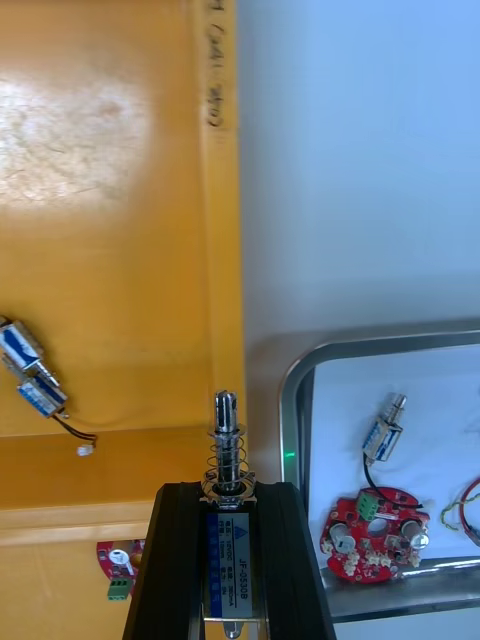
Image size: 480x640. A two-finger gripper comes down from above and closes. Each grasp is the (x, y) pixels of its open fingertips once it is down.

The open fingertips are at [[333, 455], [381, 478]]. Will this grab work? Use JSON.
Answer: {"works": false, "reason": "misses"}

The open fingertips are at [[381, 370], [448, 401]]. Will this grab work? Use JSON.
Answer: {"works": false, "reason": "misses"}

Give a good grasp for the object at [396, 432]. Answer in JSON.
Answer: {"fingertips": [[359, 422], [404, 436]]}

